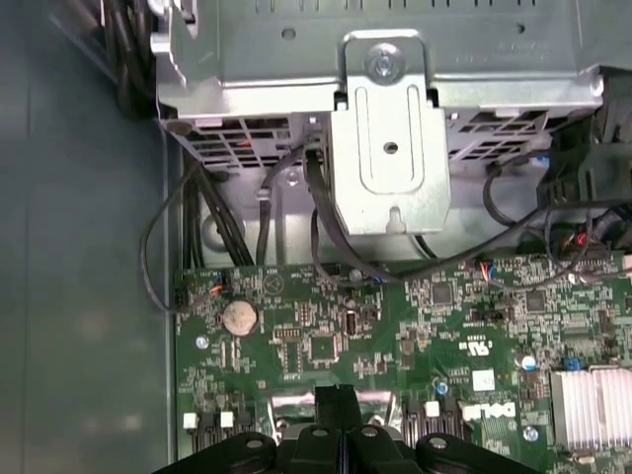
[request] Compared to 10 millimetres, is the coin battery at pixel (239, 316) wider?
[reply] yes
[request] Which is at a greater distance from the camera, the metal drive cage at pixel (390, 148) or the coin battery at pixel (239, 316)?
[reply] the coin battery
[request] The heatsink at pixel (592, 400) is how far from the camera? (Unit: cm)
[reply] roughly 22.7 centimetres
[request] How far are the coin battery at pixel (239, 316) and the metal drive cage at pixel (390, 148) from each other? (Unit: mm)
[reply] roughly 131 millimetres
